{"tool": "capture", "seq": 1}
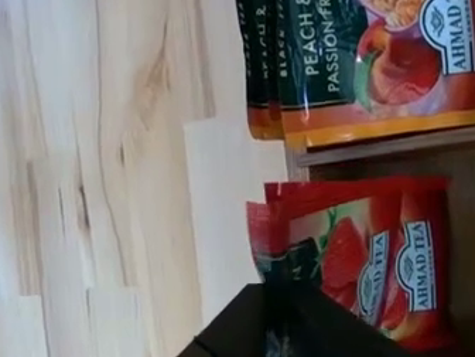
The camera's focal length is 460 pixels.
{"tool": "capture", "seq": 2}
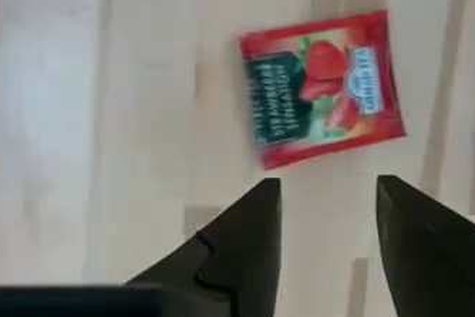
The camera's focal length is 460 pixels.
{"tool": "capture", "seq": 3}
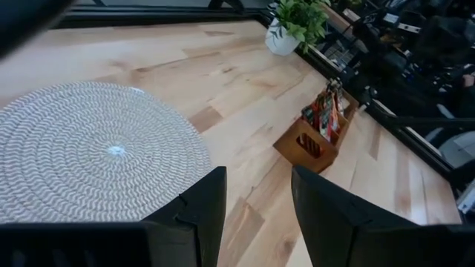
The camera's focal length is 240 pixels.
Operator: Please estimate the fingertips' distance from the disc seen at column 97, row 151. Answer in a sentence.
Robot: The distance from the fingertips to the disc seen at column 97, row 151 is 181 mm.
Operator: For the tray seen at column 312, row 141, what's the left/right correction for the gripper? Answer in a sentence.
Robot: Relative to the jaws, the side-to-side position of the tray seen at column 312, row 141 is 93 mm to the right.
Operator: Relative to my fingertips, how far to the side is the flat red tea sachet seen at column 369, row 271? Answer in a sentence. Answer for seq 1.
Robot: With respect to the gripper tips, the lateral displacement of the flat red tea sachet seen at column 369, row 271 is 31 mm to the right.
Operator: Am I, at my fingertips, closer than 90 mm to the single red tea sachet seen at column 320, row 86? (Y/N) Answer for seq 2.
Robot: N.
